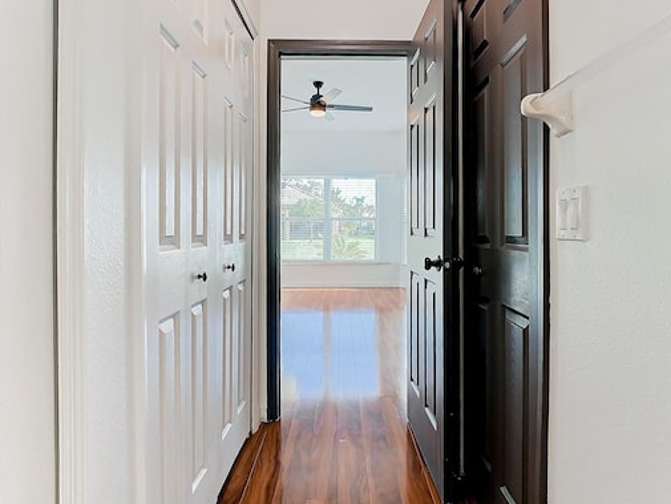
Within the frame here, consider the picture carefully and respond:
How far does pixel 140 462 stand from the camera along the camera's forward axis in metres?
1.14

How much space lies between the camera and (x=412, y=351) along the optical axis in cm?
245

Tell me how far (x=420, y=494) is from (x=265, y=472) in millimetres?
675

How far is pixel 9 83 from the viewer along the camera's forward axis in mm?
770

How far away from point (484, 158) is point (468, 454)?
1.15 meters

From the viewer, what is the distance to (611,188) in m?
0.92

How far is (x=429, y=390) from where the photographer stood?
2.06 meters

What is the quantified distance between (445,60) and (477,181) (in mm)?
476

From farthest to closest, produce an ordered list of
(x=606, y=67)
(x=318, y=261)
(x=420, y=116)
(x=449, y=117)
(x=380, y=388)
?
1. (x=318, y=261)
2. (x=380, y=388)
3. (x=420, y=116)
4. (x=449, y=117)
5. (x=606, y=67)

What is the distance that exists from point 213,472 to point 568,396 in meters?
1.31

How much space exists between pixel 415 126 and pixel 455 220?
2.62ft

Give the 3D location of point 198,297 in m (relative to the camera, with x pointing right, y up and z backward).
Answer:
(-0.47, -0.15, -1.62)

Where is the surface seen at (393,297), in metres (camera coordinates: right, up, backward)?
(0.93, -0.70, -7.41)

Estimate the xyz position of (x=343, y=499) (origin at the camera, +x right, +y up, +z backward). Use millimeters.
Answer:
(33, -970, -1892)

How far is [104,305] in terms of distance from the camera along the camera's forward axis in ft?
3.21

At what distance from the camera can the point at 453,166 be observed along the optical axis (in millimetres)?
1802

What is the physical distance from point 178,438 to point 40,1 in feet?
3.90

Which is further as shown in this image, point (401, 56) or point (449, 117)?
point (401, 56)

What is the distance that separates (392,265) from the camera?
28.2ft

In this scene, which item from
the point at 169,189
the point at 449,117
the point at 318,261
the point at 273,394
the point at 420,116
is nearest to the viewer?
the point at 169,189

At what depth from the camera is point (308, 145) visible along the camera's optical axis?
8.27m

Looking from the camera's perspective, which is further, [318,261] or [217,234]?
[318,261]

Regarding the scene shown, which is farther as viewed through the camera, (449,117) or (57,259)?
(449,117)
